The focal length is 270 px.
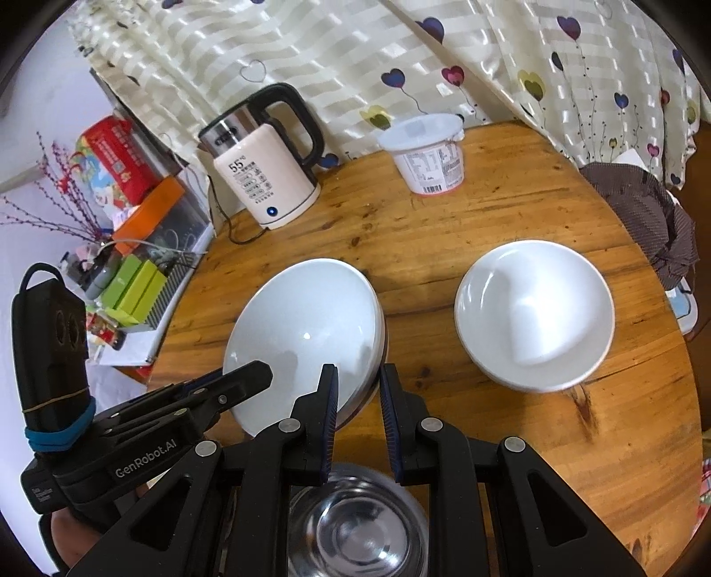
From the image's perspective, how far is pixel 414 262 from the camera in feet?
0.953

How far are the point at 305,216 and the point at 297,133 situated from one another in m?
0.172

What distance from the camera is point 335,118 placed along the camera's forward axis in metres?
0.458

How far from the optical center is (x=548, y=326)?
16.9cm

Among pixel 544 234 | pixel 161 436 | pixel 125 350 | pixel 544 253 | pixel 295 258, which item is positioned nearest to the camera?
pixel 161 436

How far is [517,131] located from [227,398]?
1.882 ft

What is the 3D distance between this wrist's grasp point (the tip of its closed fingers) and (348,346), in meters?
0.037

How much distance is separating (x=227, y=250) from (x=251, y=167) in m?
0.215

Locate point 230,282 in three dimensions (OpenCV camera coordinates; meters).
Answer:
(-0.222, -0.033, 0.451)

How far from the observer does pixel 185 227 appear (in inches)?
26.97

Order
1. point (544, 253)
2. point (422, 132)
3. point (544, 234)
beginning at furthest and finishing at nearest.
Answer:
point (422, 132)
point (544, 234)
point (544, 253)

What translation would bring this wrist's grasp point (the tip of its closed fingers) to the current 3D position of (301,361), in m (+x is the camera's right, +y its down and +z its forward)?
(-0.038, 0.005, 0.053)

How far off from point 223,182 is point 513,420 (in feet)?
2.477

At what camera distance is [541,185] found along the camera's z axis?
270 mm

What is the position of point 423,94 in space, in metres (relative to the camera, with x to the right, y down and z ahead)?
(0.141, -0.429, 0.433)

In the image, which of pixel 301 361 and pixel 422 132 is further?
pixel 422 132

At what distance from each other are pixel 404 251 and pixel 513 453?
26.6 cm

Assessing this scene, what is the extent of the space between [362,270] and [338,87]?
0.425 metres

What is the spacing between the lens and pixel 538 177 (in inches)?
11.06

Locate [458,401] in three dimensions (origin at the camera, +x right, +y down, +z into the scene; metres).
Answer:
(0.079, 0.077, 0.188)

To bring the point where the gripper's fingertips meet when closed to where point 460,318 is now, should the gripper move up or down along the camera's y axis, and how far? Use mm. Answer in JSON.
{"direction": "up", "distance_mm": 26}

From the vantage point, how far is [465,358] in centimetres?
20.6

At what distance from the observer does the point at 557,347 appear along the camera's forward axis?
158 mm

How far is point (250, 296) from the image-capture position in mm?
393

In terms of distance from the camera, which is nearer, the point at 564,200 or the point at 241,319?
the point at 241,319

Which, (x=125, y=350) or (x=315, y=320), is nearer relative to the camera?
(x=315, y=320)

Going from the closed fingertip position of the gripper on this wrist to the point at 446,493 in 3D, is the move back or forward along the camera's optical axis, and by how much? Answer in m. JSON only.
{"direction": "back", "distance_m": 0.078}
